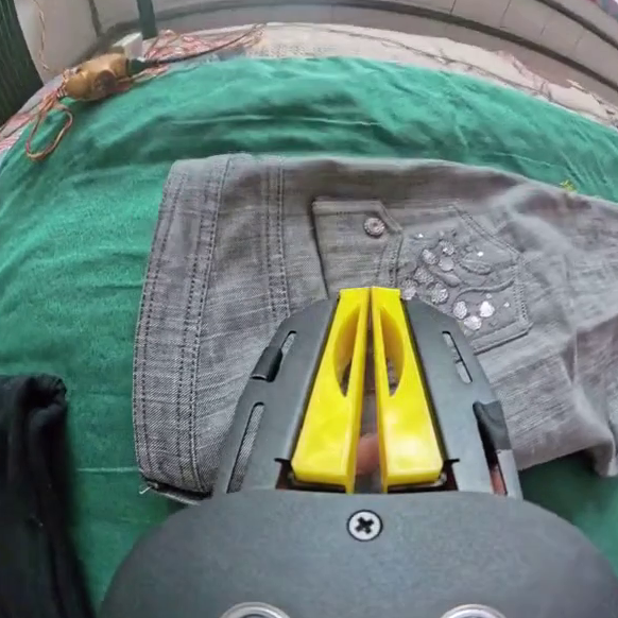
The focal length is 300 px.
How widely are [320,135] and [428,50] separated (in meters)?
0.397

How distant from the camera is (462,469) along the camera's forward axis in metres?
0.057

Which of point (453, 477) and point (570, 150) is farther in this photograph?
point (570, 150)

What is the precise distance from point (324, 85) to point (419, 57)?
276mm

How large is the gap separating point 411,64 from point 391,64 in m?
0.085

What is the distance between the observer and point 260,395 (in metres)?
0.083

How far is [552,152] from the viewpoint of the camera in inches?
12.48

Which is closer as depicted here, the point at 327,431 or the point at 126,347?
the point at 327,431

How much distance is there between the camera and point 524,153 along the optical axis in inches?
12.37

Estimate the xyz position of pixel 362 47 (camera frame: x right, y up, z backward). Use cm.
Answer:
(7.2, 47.9, -41.8)

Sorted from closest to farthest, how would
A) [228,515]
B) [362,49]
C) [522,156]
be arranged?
[228,515] < [522,156] < [362,49]

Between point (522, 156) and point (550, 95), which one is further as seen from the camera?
point (550, 95)

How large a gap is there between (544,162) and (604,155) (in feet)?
0.725

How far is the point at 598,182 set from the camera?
0.312 m

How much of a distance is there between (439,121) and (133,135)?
394mm

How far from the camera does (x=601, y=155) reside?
0.328 metres

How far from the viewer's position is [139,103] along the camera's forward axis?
326 millimetres

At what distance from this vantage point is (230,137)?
310mm

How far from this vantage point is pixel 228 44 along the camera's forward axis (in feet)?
1.317

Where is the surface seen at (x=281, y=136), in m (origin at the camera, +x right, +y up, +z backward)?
(-0.038, 0.195, -0.313)

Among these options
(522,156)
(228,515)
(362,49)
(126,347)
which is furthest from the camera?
(362,49)

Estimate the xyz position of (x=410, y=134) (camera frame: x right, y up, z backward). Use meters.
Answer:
(0.117, 0.217, -0.317)

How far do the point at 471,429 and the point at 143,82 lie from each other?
0.549 metres
